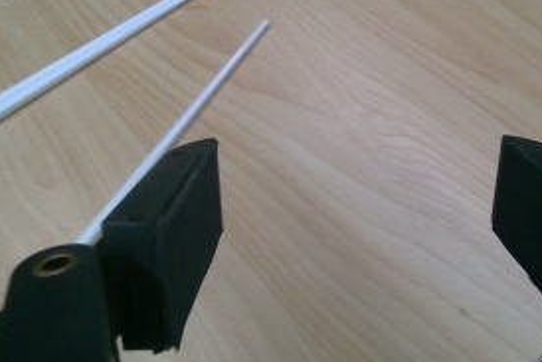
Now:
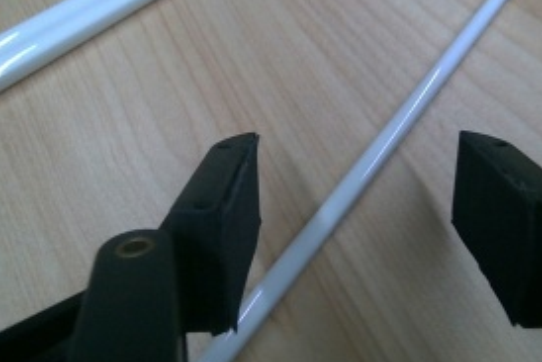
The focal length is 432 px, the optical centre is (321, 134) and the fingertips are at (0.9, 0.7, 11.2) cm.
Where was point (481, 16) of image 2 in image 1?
[209, 89]
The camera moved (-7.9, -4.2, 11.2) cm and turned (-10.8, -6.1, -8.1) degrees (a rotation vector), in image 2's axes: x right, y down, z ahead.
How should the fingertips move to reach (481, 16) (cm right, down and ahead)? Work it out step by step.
Same point in image 1: (209, 89)
Lens distortion: small
With the camera's turn undone = (209, 89) rotated by (10.8, 6.1, 8.1) degrees = (267, -7)
Parallax in x = 267 - 481 = -214 px
Pixels from centre = 267 - 321 = -54 px
Depth = (focal length * move right - pixels from centre * move ahead) / parallax = (432 * (-7.9) - (-54) * 11.2) / (-214) = (-3412.8 - (-604.8)) / (-214) = -2808 / (-214) = 13.1 cm
Right of the camera = (x - centre x) * depth / focal length = (481 - 321) * 13.1 / 432 = 4.9 cm
Down from the camera = (y - centre y) * depth / focal length = (16 - 134) * 13.1 / 432 = -3.6 cm
Offset = (right, down, depth) - fingertips = (4.9, -3.6, 13.1) - (0.9, 0.7, 11.2) = (4.0, -4.3, 1.9) cm
Between the fingers? no
